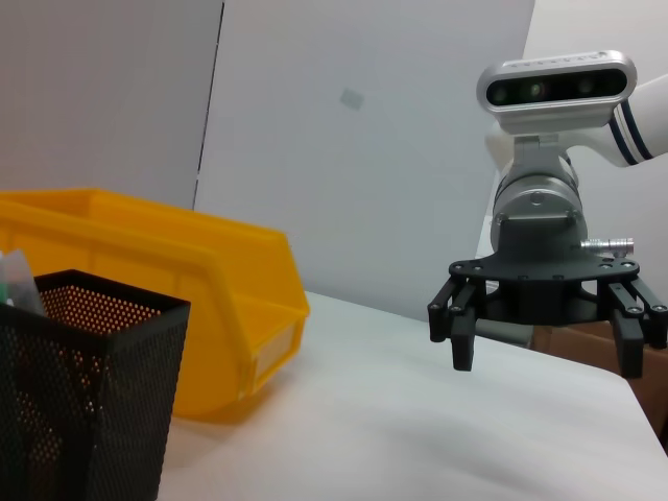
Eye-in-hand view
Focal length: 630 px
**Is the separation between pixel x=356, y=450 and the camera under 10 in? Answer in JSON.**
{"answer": false}

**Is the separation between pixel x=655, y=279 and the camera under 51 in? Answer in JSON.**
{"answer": false}

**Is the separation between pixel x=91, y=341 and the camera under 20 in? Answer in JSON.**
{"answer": true}

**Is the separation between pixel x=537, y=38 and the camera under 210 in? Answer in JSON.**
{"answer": true}

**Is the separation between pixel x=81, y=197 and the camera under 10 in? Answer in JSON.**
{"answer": false}

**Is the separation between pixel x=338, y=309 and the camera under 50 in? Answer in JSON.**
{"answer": true}

